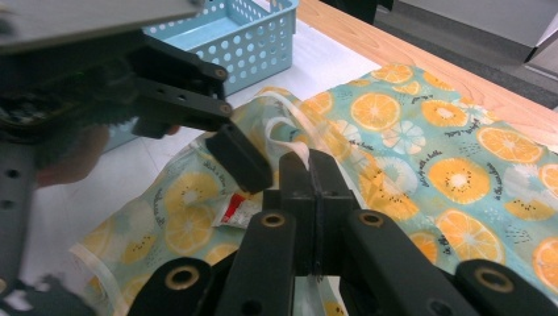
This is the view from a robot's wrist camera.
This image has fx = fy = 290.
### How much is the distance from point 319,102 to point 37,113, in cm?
26.4

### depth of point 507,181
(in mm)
240

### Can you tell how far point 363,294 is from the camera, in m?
0.066

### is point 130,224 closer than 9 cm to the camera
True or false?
False.

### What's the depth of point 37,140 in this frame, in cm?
10.4

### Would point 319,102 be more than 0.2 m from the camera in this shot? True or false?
True.

